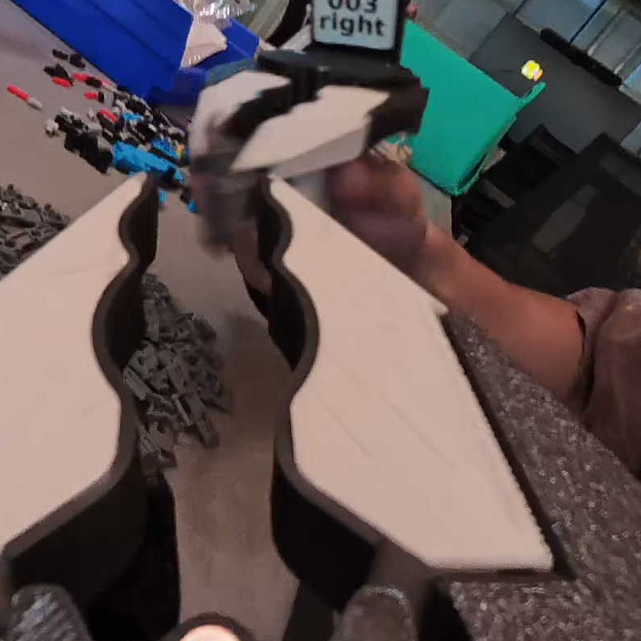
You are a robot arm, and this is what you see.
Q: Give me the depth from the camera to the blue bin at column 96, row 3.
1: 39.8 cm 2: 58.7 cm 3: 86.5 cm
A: 2: 58.7 cm
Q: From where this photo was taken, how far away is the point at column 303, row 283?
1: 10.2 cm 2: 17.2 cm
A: 1: 10.2 cm
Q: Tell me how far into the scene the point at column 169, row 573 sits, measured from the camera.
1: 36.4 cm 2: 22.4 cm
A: 2: 22.4 cm
